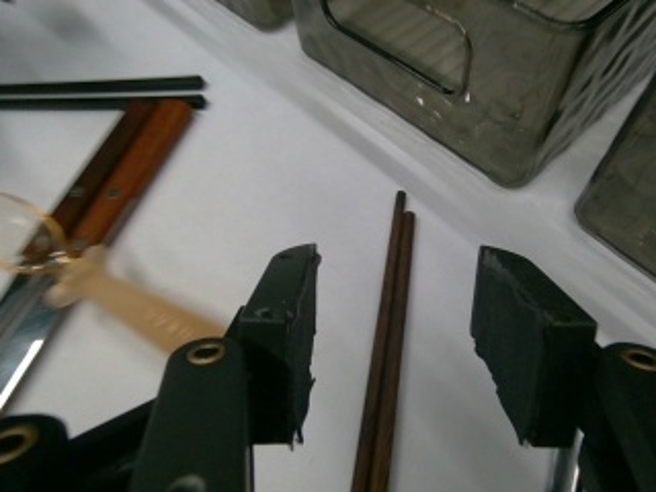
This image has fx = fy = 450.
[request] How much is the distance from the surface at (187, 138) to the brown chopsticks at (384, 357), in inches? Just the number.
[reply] 5.8
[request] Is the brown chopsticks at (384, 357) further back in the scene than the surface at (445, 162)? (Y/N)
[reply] N
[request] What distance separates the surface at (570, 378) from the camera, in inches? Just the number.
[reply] 2.7
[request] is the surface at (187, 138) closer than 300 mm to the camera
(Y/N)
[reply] Y
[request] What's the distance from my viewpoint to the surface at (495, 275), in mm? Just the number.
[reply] 89
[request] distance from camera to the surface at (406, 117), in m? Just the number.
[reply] 0.208
